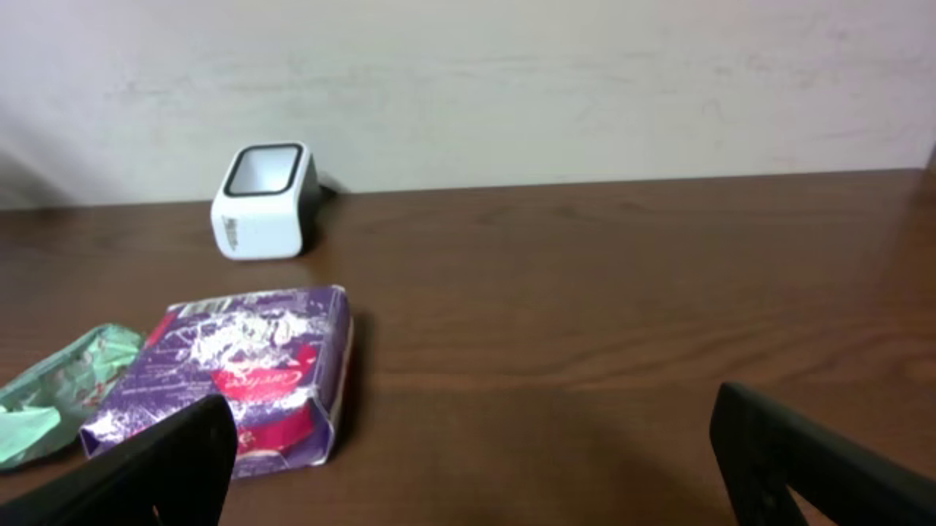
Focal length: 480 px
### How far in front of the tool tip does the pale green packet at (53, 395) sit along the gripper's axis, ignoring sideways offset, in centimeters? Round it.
15cm

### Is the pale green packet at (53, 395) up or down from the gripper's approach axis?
down

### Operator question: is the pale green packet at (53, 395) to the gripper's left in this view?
yes

